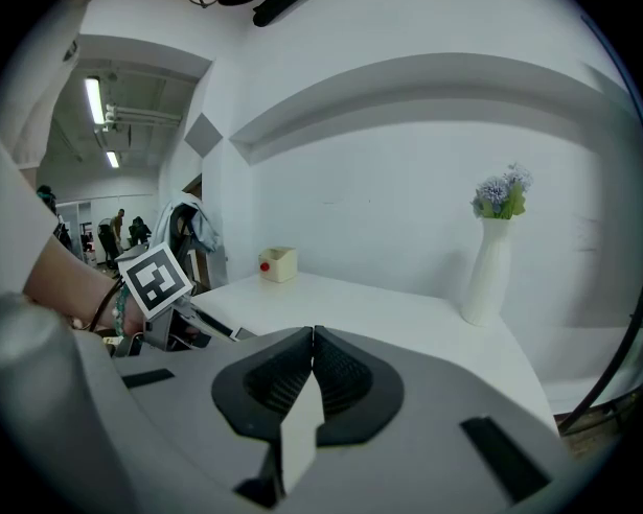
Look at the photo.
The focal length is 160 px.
> Range to the spot at pixel (434, 199) (cm)?
42.8
> Find the depth of the spot at pixel (238, 326). (in cm)
31.4
> How far does the spot at pixel (230, 309) sit from the spot at pixel (434, 266) (cm)?
63.6
